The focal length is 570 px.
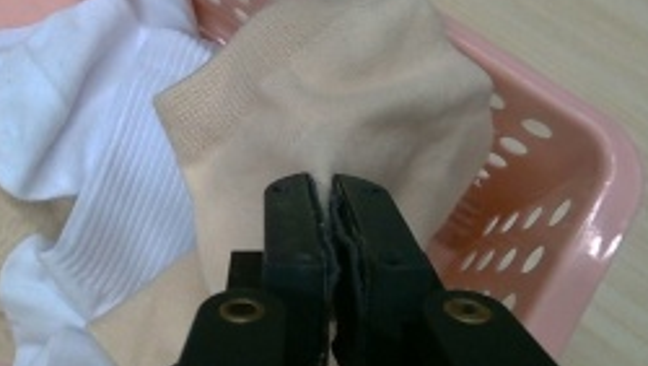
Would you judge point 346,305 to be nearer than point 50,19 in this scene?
Yes

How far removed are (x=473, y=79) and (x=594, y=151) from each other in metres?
0.04

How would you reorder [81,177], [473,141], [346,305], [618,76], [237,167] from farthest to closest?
[618,76], [81,177], [473,141], [237,167], [346,305]

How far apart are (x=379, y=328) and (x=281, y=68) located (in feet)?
0.24

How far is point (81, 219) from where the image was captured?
0.587 ft

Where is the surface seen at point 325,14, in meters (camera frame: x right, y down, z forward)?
(0.000, -0.039, 0.132)

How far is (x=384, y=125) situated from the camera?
0.429 ft

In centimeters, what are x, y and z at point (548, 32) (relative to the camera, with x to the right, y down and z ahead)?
(9.3, -6.3, 24.5)

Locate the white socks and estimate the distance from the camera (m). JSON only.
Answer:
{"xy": [45, 120], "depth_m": 0.186}

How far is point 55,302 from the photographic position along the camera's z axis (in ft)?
0.61

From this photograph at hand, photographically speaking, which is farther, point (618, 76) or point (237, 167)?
point (618, 76)

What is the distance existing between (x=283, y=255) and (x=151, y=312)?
106mm

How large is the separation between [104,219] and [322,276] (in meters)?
0.13

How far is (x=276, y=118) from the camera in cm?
12.9

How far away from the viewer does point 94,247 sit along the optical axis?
17.9 centimetres

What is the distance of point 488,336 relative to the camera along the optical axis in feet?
0.23

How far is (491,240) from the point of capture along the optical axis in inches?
7.68

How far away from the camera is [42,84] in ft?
0.61
